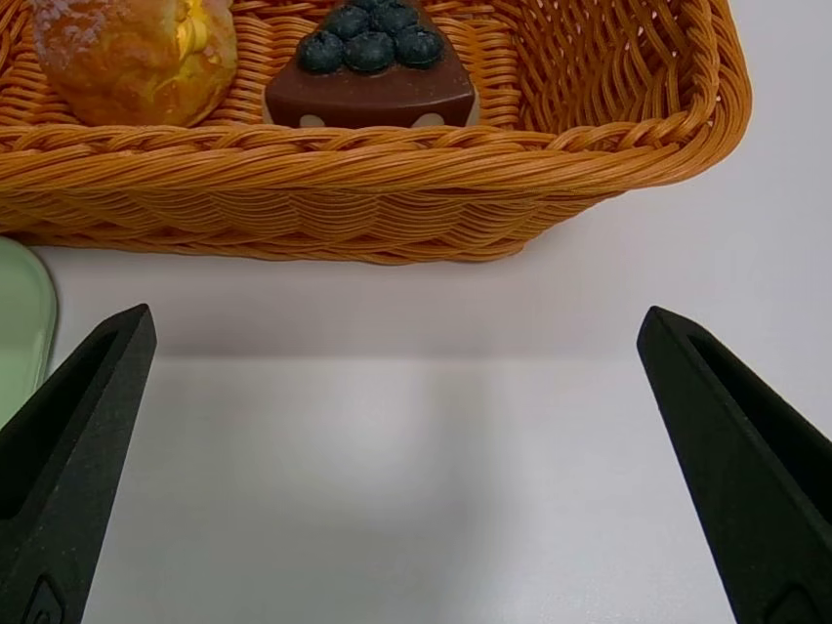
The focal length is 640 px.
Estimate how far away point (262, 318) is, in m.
0.241
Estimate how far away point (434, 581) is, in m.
0.195
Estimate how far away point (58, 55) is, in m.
0.222
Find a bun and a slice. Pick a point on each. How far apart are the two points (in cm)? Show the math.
Bun: at (137, 55), depth ≈ 22.1 cm
Slice: at (371, 74), depth ≈ 20.6 cm
Gap across the image ≈ 8.2 cm
Depth gap = 22.1 - 20.6 = 1.5 cm
Total distance = sqrt(gap across the image^2 + depth gap^2) = sqrt(8.2^2 + 1.5^2) = 8.3 cm
